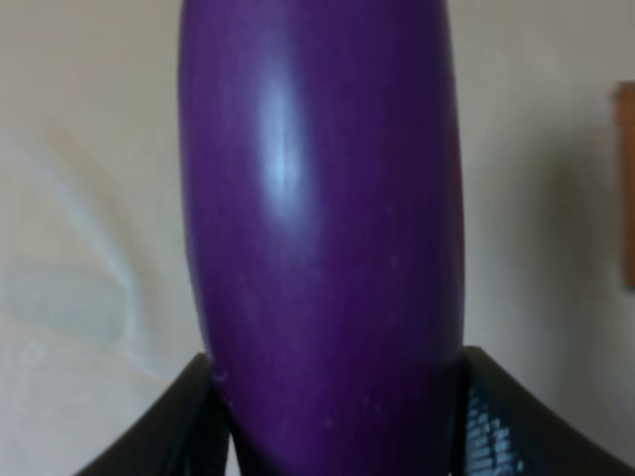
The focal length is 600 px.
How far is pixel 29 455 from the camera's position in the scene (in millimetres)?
84

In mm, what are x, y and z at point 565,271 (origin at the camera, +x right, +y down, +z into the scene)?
(110, 15, 273)

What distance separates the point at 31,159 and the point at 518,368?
253 mm

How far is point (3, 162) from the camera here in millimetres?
302

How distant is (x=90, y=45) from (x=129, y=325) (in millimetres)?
137

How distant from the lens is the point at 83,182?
298 millimetres

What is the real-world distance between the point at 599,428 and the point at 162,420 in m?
0.07

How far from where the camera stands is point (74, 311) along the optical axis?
303 mm

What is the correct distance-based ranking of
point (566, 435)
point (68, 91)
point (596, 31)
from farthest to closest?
point (68, 91) → point (596, 31) → point (566, 435)

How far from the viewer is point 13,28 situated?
0.30 meters

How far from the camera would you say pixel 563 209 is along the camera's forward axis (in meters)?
0.27

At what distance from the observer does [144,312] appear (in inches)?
11.75

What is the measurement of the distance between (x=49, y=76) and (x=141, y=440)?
24.6cm

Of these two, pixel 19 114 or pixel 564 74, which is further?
pixel 19 114

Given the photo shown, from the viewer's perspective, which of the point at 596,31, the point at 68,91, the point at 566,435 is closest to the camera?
the point at 566,435

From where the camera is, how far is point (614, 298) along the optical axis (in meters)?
0.27

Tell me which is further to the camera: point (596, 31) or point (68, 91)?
point (68, 91)

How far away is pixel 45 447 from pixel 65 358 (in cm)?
23.8

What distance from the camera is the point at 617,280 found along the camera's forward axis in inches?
10.66

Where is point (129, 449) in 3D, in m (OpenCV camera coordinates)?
(-0.031, 0.035, 0.100)

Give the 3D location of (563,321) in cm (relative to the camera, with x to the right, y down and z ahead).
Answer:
(11.0, 3.8, 27.5)

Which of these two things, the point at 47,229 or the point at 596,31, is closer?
the point at 596,31

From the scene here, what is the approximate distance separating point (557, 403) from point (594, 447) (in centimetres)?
1.2
